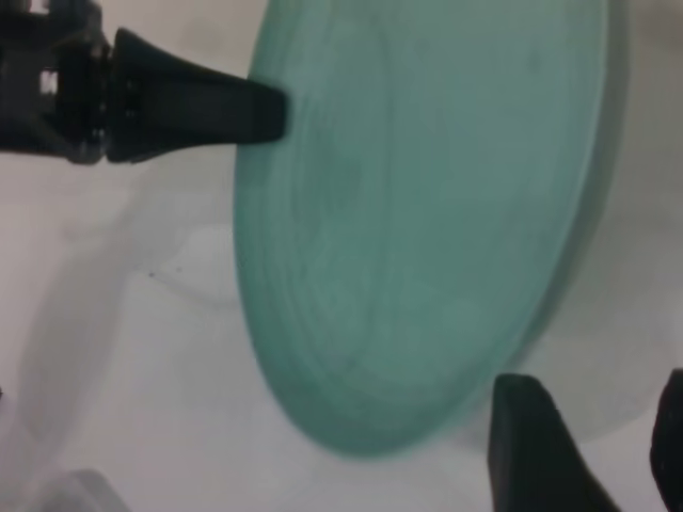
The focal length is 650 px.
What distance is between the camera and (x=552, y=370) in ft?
0.822

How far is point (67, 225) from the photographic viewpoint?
532 mm

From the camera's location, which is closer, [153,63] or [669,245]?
[669,245]

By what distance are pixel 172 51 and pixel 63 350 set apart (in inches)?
9.36

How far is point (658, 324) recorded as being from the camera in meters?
0.230

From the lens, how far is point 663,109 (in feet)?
0.802

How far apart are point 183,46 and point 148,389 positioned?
0.244m

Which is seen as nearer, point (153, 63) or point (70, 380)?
point (153, 63)

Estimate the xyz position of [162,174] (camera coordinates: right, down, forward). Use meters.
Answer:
(-0.121, -0.061, 0.457)

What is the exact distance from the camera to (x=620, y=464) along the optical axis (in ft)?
0.749

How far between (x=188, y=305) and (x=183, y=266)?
1.12 inches

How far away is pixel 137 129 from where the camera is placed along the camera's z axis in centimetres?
28.8

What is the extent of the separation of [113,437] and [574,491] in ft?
1.288

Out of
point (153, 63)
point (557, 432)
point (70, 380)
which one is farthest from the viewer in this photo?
point (70, 380)

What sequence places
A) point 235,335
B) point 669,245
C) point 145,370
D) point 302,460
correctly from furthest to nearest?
point 145,370 → point 235,335 → point 302,460 → point 669,245

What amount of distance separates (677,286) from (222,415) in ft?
0.788

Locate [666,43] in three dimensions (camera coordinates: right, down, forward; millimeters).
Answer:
(126, -83, 249)

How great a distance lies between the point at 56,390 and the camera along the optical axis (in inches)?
19.16

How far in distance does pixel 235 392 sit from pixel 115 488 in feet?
0.395

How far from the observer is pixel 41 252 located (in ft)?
1.814

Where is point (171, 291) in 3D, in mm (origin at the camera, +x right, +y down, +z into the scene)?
(-106, 20, 421)

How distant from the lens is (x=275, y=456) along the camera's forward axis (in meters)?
0.332

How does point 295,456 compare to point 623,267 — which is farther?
point 295,456
